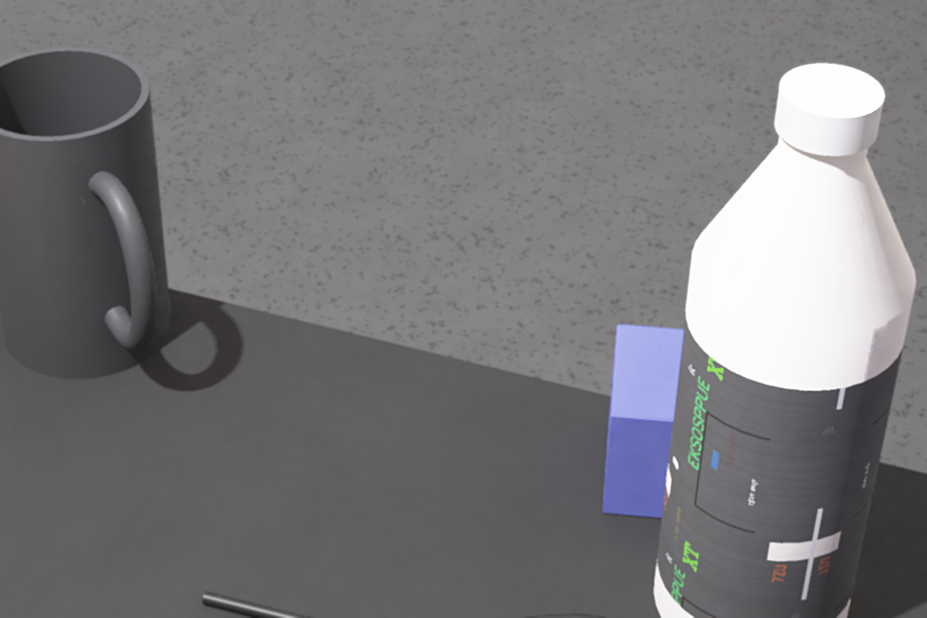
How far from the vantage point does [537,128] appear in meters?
2.28

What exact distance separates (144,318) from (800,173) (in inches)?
10.86

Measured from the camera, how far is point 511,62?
2.40 metres

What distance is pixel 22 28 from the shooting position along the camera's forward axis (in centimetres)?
244.5

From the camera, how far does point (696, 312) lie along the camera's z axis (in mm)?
592

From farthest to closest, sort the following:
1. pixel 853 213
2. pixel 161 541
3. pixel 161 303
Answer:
pixel 161 303 → pixel 161 541 → pixel 853 213

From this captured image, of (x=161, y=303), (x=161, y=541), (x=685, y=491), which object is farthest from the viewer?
(x=161, y=303)

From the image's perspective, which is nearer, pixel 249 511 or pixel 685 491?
pixel 685 491

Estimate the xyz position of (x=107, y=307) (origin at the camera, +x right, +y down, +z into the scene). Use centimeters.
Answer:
(-14.1, -0.1, 75.3)

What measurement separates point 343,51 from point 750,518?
1.86 meters

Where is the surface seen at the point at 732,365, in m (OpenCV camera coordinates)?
(0.083, 0.017, 0.584)

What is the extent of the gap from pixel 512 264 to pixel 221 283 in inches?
12.35

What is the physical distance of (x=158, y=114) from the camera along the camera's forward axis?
7.501 feet

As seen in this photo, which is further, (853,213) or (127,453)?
(127,453)

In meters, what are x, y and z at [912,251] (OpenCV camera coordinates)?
(0.496, -0.063, 2.093)

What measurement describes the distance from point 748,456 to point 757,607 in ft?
0.22

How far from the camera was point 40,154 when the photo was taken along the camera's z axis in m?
0.70

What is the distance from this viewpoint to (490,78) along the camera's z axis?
7.771ft

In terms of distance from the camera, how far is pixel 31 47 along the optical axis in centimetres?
240.6

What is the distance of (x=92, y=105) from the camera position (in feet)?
2.52

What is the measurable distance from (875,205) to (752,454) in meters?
0.09

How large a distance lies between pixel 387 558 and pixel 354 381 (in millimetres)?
102

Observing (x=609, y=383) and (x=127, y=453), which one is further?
(x=609, y=383)
